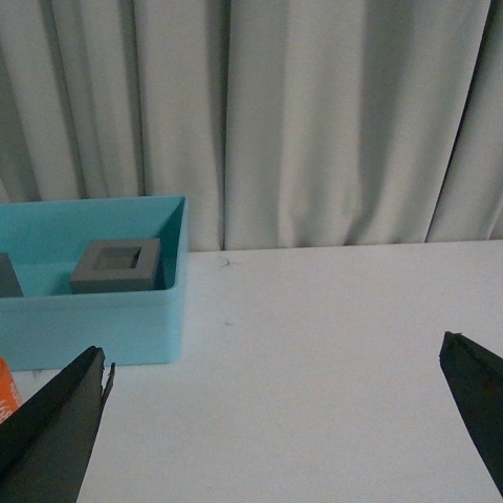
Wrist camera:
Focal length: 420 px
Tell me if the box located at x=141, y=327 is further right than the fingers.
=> No.
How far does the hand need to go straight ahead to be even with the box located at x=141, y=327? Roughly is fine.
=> 10 in.
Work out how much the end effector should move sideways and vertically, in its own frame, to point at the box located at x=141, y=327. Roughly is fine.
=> 3 in to the left, then 8 in down.
